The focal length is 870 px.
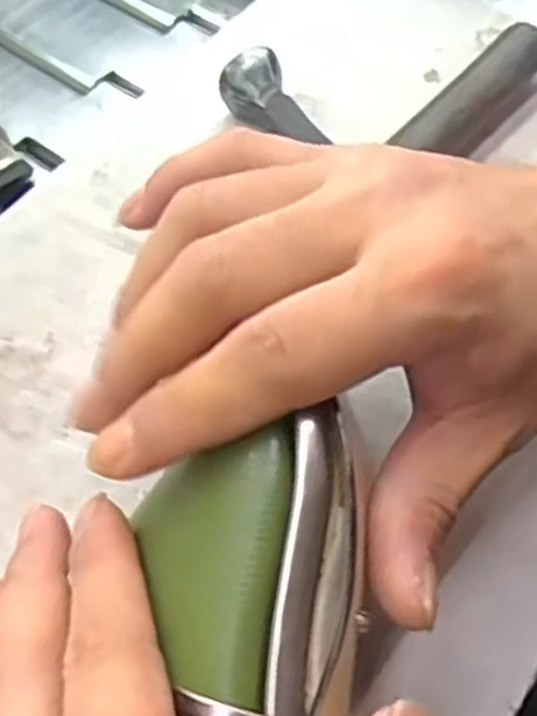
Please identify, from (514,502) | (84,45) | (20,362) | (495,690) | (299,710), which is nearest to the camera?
(299,710)

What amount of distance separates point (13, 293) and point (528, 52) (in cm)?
22.9

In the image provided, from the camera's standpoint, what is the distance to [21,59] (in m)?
0.476

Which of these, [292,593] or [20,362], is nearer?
[292,593]

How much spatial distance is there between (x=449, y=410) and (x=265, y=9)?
27.8 centimetres

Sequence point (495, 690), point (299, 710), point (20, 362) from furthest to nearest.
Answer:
point (20, 362), point (495, 690), point (299, 710)

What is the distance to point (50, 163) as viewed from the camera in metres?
0.439

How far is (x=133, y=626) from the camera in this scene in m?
0.189

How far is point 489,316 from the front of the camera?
0.639 ft

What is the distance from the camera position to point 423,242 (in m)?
0.194

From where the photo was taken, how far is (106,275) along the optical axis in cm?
32.6

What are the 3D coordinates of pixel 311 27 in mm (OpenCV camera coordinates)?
(20, -155, 407)

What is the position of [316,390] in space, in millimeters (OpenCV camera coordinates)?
(11, 7, 192)

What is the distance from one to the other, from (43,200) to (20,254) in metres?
0.028

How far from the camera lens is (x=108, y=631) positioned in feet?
0.615

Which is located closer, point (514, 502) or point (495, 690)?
point (495, 690)

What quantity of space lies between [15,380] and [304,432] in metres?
0.140

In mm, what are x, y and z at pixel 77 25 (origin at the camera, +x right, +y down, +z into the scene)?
(-108, -188, 492)

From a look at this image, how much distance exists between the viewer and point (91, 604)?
0.637ft

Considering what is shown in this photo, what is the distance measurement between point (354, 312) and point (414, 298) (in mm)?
14

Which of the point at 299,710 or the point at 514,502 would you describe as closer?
the point at 299,710

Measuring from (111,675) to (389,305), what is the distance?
0.320ft

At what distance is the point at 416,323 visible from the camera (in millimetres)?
191
